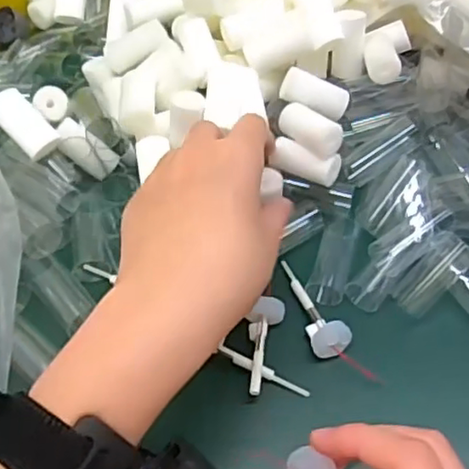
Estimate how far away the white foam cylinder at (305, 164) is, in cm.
36.9
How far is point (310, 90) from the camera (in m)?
0.38
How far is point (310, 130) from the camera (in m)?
0.36
